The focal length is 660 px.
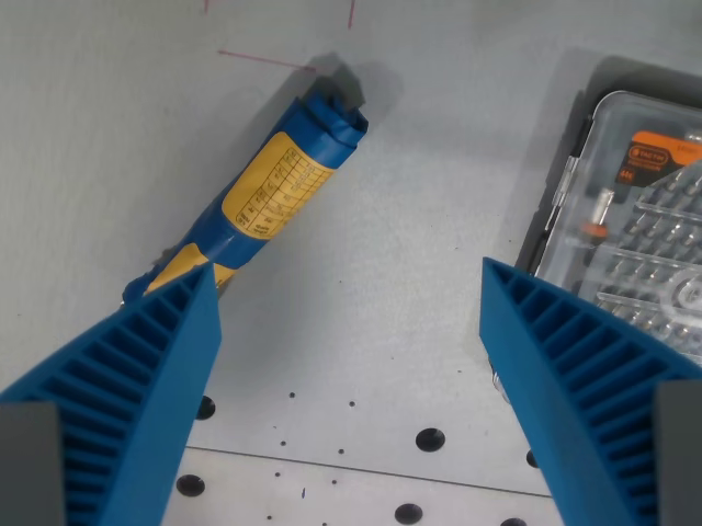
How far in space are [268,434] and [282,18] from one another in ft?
0.794

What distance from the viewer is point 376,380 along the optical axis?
39.3cm

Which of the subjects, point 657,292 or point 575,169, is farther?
point 657,292

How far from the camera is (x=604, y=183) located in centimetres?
32.6

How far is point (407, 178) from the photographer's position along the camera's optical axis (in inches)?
13.26

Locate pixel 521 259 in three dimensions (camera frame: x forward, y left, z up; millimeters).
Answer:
(358, -90, 6)

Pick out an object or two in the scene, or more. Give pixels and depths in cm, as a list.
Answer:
- blue bag (271, 187): 30.2 cm

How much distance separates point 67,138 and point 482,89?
20.2 cm

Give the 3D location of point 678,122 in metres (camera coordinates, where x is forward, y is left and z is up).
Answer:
(0.312, -0.151, 0.069)

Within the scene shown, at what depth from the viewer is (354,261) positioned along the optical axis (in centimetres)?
35.8

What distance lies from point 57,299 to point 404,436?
217 mm

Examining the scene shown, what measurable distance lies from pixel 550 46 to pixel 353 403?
225 millimetres

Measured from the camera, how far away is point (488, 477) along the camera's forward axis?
0.427 metres

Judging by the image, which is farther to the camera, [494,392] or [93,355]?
[494,392]

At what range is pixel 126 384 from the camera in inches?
4.27

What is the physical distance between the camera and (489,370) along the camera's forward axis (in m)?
0.391

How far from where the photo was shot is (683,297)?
0.351 m

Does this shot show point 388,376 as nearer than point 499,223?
No
